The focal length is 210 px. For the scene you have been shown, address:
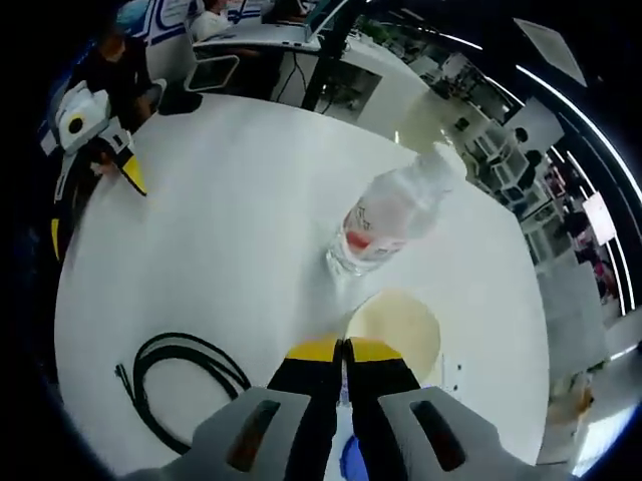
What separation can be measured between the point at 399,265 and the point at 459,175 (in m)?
0.18

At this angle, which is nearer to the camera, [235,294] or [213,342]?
[213,342]

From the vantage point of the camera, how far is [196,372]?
0.455ft

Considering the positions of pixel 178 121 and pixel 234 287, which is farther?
pixel 178 121

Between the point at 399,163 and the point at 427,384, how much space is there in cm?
39.8

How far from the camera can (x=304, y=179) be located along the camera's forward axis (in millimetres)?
290

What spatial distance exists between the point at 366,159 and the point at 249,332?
1.096 feet

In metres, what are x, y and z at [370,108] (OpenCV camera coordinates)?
(0.264, -1.171, 1.557)

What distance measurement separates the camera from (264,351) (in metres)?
0.18

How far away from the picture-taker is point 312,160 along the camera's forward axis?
31.3 cm

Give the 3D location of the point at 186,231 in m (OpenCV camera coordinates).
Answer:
(-0.172, -0.014, 0.194)

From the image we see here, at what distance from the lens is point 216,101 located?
0.998 ft

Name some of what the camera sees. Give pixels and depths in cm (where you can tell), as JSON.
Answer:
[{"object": "bottle", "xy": [386, 220], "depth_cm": 15.5}, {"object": "cable", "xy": [171, 386]}, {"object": "paper cup", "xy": [396, 326]}]

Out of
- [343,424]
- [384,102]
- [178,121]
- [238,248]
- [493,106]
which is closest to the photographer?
[343,424]

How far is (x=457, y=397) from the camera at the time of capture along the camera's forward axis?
22.1cm

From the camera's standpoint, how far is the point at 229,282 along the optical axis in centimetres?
19.3

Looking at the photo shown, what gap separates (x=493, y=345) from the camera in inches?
11.52

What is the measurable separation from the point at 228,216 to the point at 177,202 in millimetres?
75
